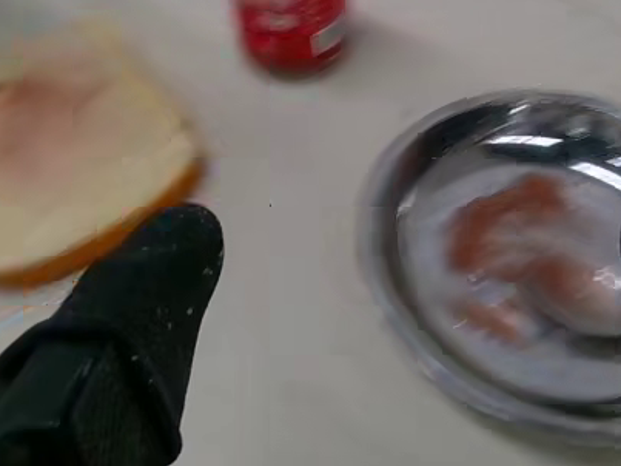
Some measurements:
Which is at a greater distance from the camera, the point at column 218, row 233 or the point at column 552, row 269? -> point at column 552, row 269
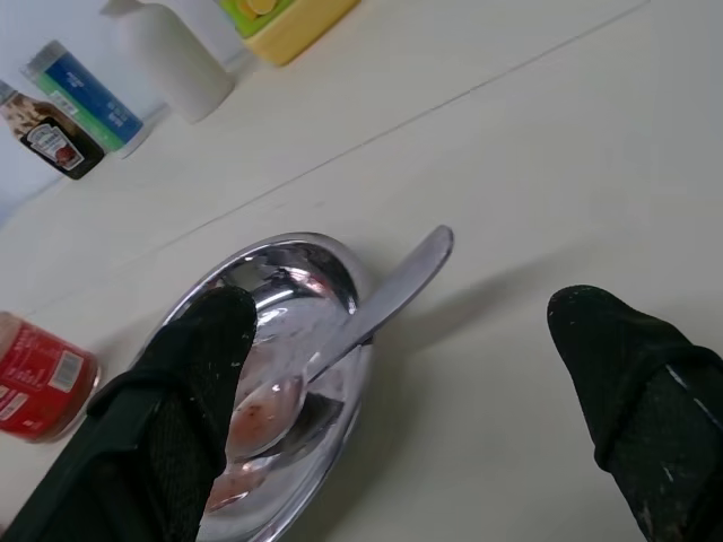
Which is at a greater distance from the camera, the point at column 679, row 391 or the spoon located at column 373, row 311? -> spoon located at column 373, row 311
